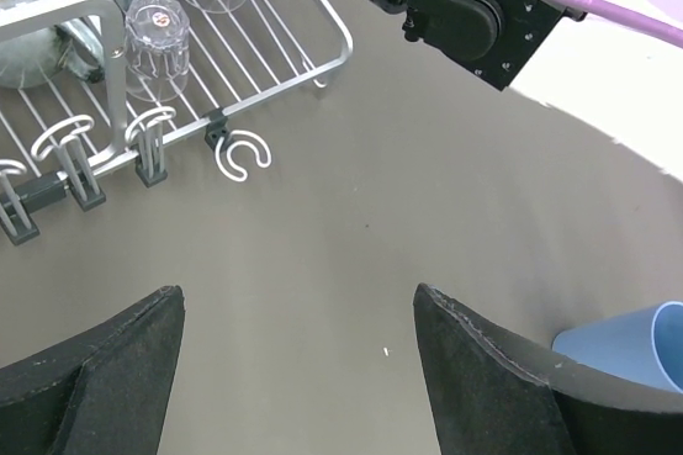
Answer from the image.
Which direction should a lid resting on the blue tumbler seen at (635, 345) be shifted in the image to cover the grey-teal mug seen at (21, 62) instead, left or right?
left
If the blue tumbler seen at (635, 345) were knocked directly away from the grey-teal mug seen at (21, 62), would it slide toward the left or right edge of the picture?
right
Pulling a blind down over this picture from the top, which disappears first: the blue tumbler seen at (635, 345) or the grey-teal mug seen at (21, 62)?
the grey-teal mug
